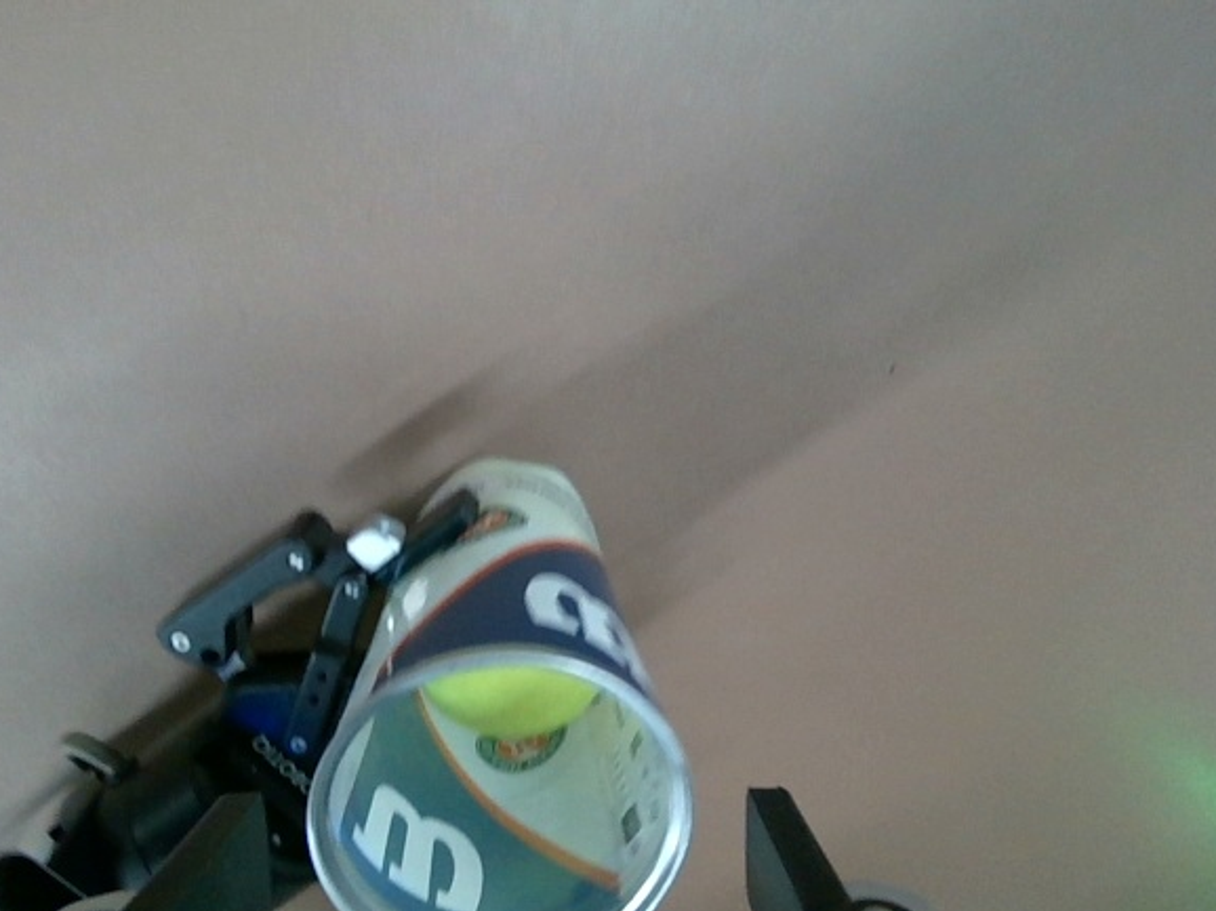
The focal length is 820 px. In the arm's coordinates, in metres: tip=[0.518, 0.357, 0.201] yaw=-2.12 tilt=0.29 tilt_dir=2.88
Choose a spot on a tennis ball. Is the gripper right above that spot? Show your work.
Tennis ball: pixel (508, 695)
Spot straight below the gripper: (502, 676)
Offset right in the image ≈ 0.001 m
Offset up in the image ≈ -0.006 m
Image right, in the arm's axes = (cos(yaw), sin(yaw)) = (cos(-2.12), sin(-2.12)) = (-0.522, -0.853)
Image up, in the arm's axes = (-sin(yaw), cos(yaw)) = (0.853, -0.522)
Move = offset right · image right + offset up · image up = 0.001 · (-0.522, -0.853) + (-0.006) · (0.853, -0.522) = (-0.006, 0.002) m
New position = tip + move = (0.518, 0.357) + (-0.006, 0.002) = (0.512, 0.359) m
Distance to move = √((-0.006)² + 0.002²) = 0.006 m
Lined up (within 0.02 m)? 0.006 < 0.02, so yes
